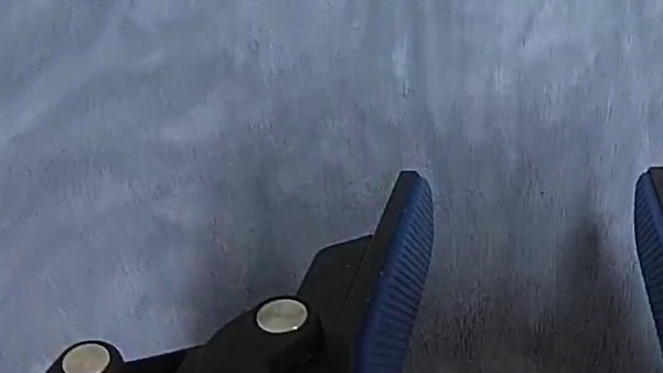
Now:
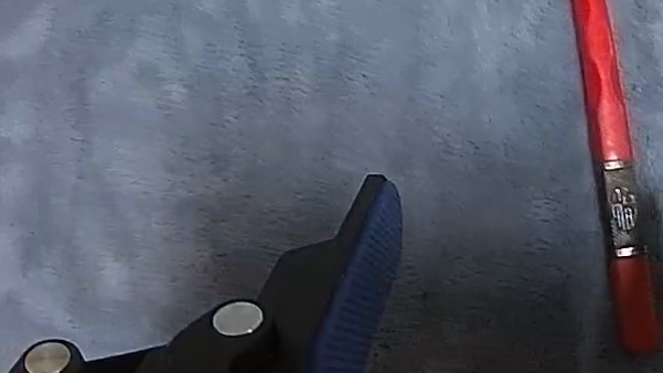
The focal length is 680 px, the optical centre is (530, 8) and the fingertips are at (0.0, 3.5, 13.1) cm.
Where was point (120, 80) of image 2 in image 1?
[303, 179]
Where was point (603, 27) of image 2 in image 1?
out of view
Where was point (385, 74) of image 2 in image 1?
[559, 193]
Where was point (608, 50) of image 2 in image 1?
out of view
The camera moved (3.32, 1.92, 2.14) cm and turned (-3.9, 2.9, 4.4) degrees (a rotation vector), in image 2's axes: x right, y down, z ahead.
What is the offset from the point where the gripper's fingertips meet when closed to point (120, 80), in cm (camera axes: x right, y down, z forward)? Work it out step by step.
In image 1: (303, 179)
Lens distortion: too large to triangulate
Depth by eye ~ 13.5 cm
Right of the camera ~ -9.4 cm
Down from the camera ~ 1.6 cm
Offset = (right, down, depth) - fingertips = (-9.4, 1.6, 13.5) - (0.0, 3.5, 13.1) = (-9.4, -1.9, 0.4) cm
Between the fingers? no
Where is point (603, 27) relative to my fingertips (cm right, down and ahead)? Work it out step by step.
In image 1: out of view, so can't triangulate
Depth by eye ~ 14.8 cm
Right of the camera = (x - centre x) * depth / focal length = (603 - 530) * 14.8 / 680 = 1.6 cm
Down from the camera = (y - centre y) * depth / focal length = (27 - 8) * 14.8 / 680 = 0.4 cm
Offset = (right, down, depth) - fingertips = (1.6, 0.4, 14.8) - (0.0, 3.5, 13.1) = (1.6, -3.1, 1.7) cm
Between the fingers? no
